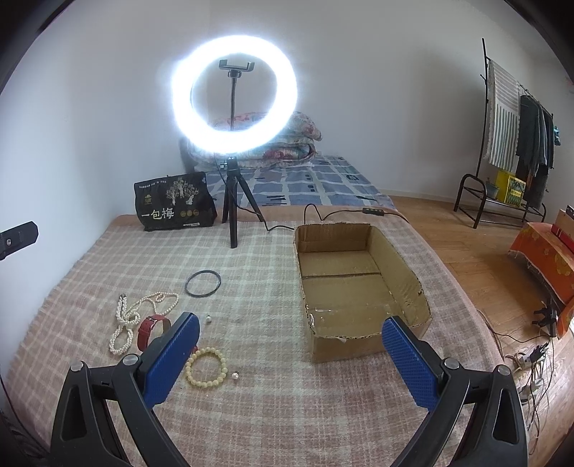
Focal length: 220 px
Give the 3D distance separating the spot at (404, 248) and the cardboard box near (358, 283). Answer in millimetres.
189 millimetres
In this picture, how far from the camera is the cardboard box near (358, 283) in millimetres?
376 millimetres
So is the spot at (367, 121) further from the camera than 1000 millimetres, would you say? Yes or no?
Yes
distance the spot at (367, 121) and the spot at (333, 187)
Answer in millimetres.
993 millimetres
